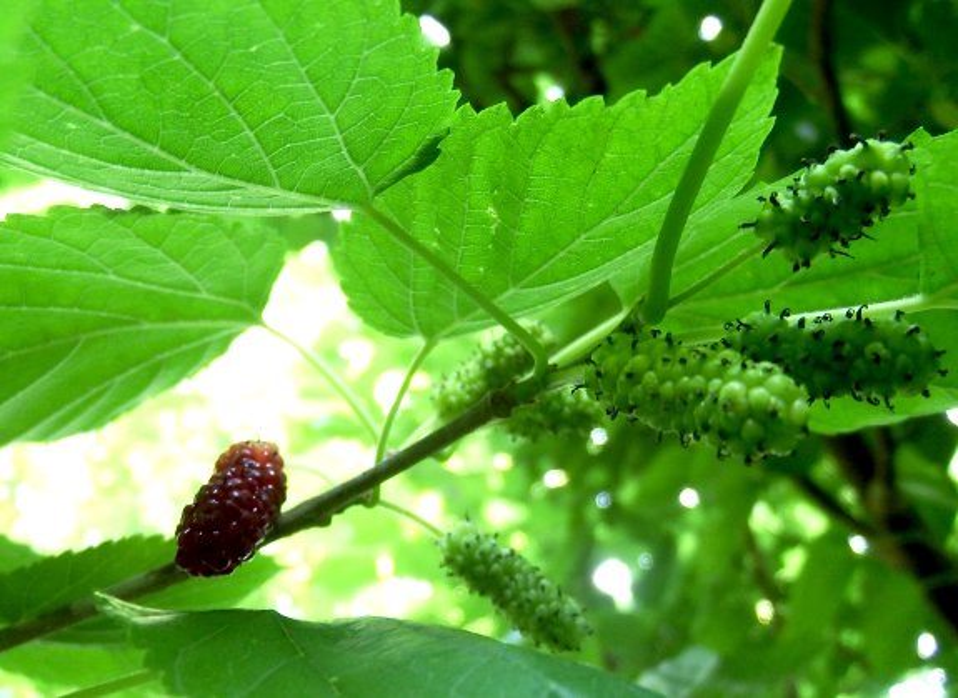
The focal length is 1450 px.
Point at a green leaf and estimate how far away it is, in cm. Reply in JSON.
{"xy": [543, 202], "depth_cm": 18.1}
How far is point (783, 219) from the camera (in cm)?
16.2
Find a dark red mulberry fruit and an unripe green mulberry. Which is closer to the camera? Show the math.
Dark red mulberry fruit: at (232, 510), depth ≈ 18.9 cm
Unripe green mulberry: at (700, 395), depth ≈ 16.0 cm
Comparison: 16.0 < 18.9
Answer: unripe green mulberry
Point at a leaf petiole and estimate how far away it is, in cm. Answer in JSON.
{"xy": [462, 287], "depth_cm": 18.1}
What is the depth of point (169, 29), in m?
0.154
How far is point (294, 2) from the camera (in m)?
0.156
